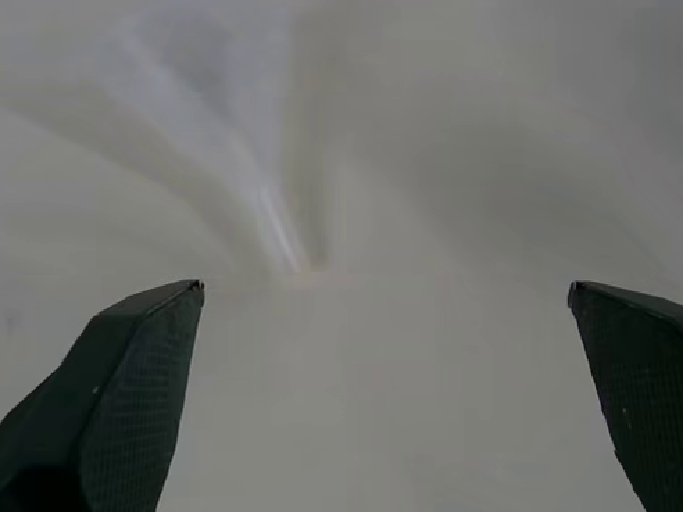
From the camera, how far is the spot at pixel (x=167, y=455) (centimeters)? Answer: 8.2 cm
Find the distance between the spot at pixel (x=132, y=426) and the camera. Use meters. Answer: 0.068 m
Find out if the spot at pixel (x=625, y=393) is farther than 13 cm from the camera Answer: no
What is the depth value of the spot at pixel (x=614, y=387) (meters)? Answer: 0.086 m
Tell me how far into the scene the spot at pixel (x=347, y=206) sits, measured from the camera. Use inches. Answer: 6.1 in
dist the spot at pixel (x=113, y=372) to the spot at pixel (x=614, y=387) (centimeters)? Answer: 7.3 cm
